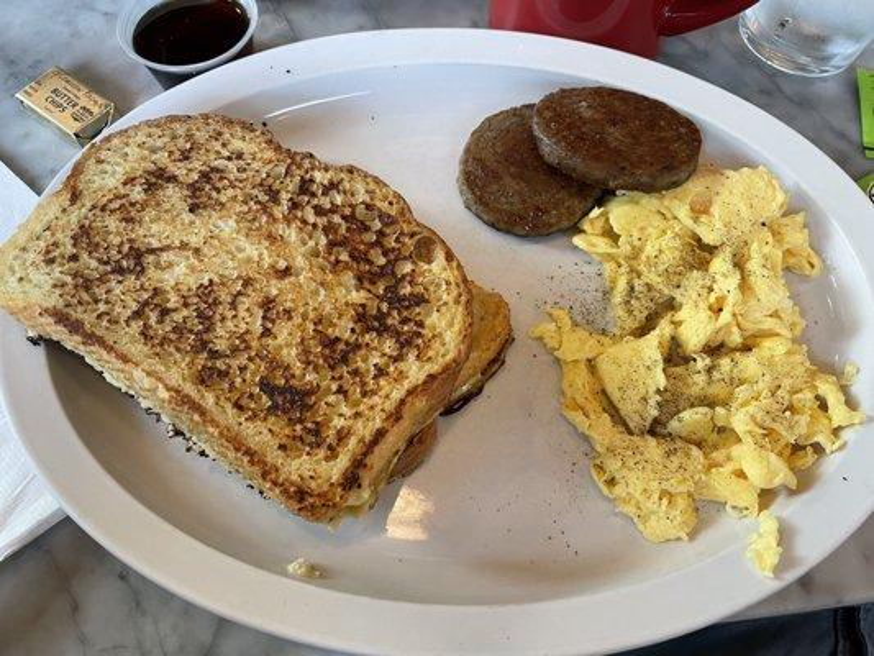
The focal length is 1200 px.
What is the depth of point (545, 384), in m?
0.450
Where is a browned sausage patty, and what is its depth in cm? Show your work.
Position in the image: (615, 138)
Edges: (535, 120), (697, 158)
Apparent span = sqrt((697 - 535)**2 + (158 - 120)**2) = 166 px
Real span ~ 6.5 cm
Distance from the camera = focal length * real span / apparent span = 1200 * 6.5 / 166 = 47.0 cm
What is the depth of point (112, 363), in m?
0.418
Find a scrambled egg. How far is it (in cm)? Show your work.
Position in the image: (699, 355)
Edges: (692, 528), (696, 174)
Apparent span = sqrt((696 - 692)**2 + (528 - 174)**2) = 354 px
Real span ~ 12.9 cm
Distance from the camera = focal length * real span / apparent span = 1200 * 12.9 / 354 = 43.7 cm
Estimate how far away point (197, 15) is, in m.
0.526
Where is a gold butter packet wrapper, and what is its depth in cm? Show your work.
Position in the image: (68, 105)
Edges: (28, 84), (107, 125)
Apparent span = sqrt((107 - 28)**2 + (125 - 84)**2) = 89 px
Real span ~ 3.9 cm
Distance from the camera = focal length * real span / apparent span = 1200 * 3.9 / 89 = 52.6 cm
